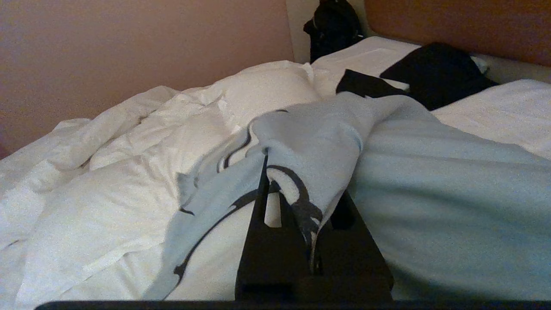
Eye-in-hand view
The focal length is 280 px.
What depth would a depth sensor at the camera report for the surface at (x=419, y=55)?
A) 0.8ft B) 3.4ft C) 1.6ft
B)
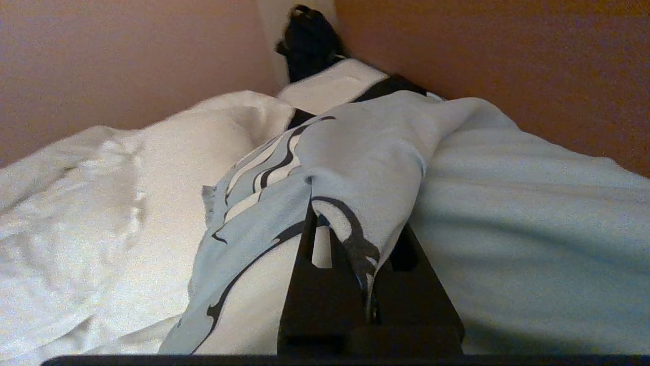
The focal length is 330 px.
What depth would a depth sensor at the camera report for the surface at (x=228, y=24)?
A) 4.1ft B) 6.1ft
B)
